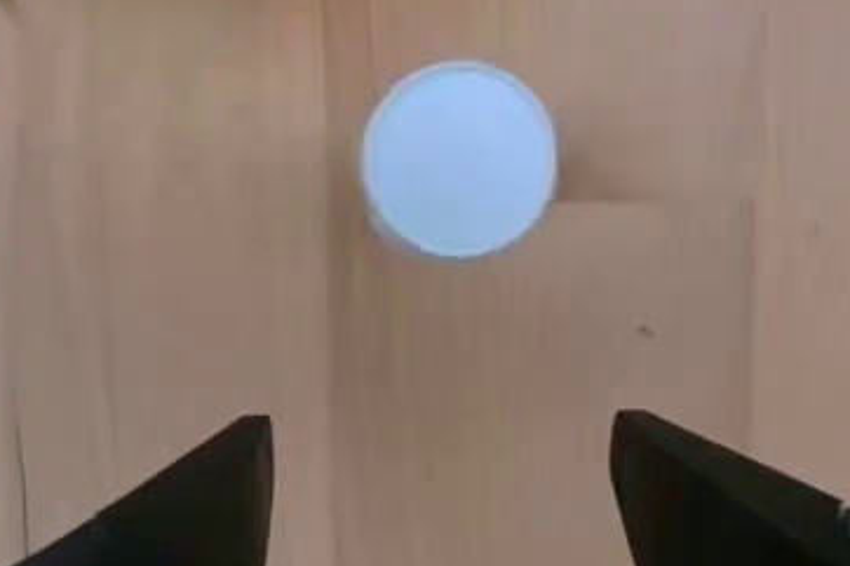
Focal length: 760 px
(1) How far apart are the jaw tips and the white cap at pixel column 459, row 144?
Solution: 42 mm
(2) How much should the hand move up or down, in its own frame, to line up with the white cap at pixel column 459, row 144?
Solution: 41 mm up
